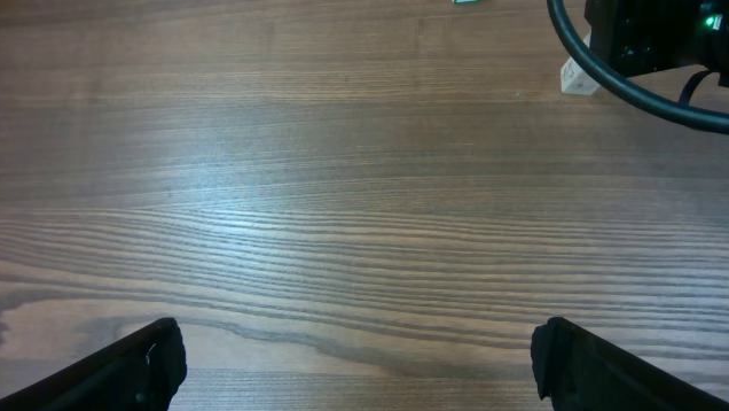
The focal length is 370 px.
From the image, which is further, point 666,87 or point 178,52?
point 178,52

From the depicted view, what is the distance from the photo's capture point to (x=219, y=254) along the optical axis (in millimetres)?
372

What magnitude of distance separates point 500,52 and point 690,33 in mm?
219

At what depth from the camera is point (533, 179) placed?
364 mm

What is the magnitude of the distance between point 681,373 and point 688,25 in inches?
11.49

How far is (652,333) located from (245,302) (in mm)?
374

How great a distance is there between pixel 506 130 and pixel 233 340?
33.9 cm

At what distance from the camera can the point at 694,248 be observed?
1.115 ft

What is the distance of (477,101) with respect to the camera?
385 mm

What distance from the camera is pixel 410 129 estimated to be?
1.260 ft

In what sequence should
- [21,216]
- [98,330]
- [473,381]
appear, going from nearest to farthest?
[473,381], [98,330], [21,216]

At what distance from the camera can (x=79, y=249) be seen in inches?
15.19

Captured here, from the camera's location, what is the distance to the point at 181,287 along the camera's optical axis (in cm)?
36.9

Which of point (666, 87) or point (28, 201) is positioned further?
point (28, 201)

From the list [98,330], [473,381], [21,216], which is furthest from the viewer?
[21,216]

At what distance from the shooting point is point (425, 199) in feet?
1.206

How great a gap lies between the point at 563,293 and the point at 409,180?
177 mm

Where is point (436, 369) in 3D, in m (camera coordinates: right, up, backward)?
(0.065, -0.147, -0.334)

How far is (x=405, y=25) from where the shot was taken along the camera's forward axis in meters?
0.412

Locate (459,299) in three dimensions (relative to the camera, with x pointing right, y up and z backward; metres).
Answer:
(0.088, -0.087, -0.346)

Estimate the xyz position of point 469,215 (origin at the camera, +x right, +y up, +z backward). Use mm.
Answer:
(102, -9, -361)

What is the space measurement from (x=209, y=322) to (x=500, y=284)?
0.281 m
